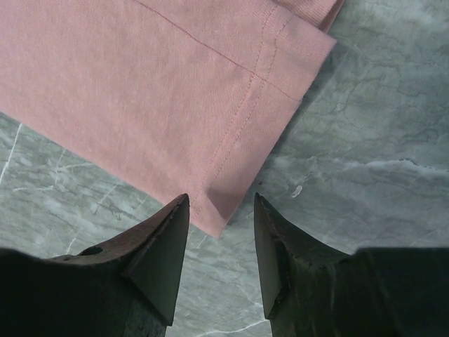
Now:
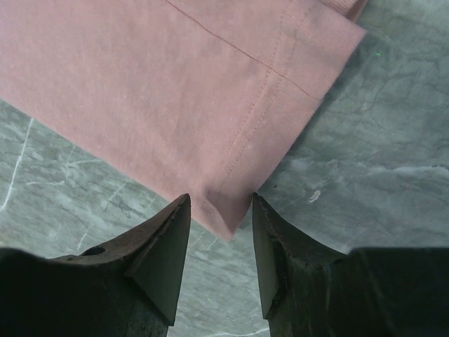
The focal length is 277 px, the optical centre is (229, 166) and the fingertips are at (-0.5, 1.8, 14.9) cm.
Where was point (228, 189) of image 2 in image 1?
[218, 187]
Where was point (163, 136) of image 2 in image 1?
[154, 138]
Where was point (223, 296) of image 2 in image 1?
[213, 293]
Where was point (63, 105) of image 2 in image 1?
[54, 110]
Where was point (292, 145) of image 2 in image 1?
[276, 144]
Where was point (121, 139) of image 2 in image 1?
[112, 142]
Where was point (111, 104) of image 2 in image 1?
[103, 108]
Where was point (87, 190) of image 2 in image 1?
[76, 194]
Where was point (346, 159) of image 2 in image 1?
[324, 156]
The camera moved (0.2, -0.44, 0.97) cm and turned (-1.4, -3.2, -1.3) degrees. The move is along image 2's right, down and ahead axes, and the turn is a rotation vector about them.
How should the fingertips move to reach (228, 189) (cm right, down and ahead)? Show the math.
In image 1: (218, 187)
Lens distortion: small
With the camera's turn undone = (218, 187) rotated by (1.4, 3.2, 1.3) degrees = (233, 180)
Shift in y = 180 - 189 = -9 px, too small to triangulate
Estimated depth ≈ 15.4 cm
Right of the camera = (x - centre x) * depth / focal length = (228 - 229) * 15.4 / 277 = -0.1 cm
Down from the camera = (y - centre y) * depth / focal length = (189 - 166) * 15.4 / 277 = 1.3 cm
From the fingertips = (right, down, depth) - fingertips = (-0.1, 1.3, 15.4) - (-0.5, 1.8, 14.9) = (0.4, -0.5, 0.5) cm
Would closing now pinch that exact spot? maybe
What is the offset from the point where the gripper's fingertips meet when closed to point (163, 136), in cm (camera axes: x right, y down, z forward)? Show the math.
In image 1: (154, 138)
Lens distortion: small
With the camera's turn undone = (154, 138) rotated by (1.4, 3.2, 1.3) degrees = (171, 130)
Shift in x = 171 - 163 = 8 px, too small to triangulate
Estimated depth ≈ 15.3 cm
Right of the camera = (x - centre x) * depth / focal length = (163 - 229) * 15.3 / 277 = -3.6 cm
Down from the camera = (y - centre y) * depth / focal length = (136 - 166) * 15.3 / 277 = -1.7 cm
From the fingertips = (right, down, depth) - fingertips = (-3.6, -1.7, 15.3) - (-0.5, 1.8, 14.9) = (-3.1, -3.5, 0.4) cm
Would closing now pinch that exact spot? no
